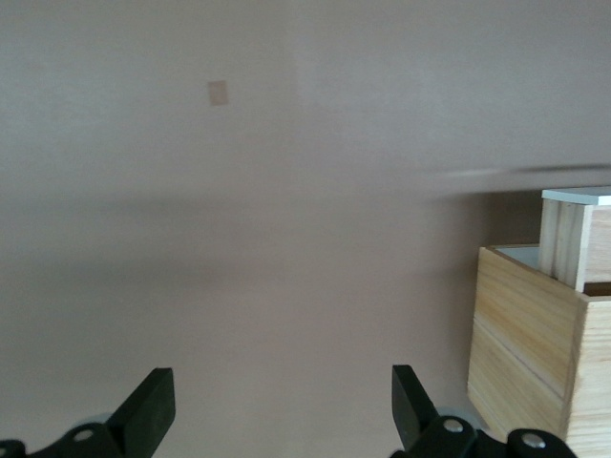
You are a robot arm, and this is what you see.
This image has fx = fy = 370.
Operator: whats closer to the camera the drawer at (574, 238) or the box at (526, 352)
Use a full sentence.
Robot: Between the drawer at (574, 238) and the box at (526, 352), the one more in the foreground is the drawer.
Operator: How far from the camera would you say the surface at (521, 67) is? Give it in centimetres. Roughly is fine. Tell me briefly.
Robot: The surface at (521, 67) sits 49 centimeters from the camera.
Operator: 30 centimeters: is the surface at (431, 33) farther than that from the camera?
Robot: Yes.
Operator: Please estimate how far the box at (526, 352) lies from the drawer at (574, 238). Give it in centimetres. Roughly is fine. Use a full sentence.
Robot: The distance from the box at (526, 352) to the drawer at (574, 238) is 15 centimeters.
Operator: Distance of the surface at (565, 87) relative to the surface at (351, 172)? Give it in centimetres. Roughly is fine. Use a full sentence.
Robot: The real-world distance between the surface at (351, 172) and the surface at (565, 87) is approximately 31 centimeters.
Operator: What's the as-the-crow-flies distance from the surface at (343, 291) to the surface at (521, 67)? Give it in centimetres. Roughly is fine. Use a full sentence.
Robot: The segment joining the surface at (343, 291) and the surface at (521, 67) has a length of 39 centimeters.
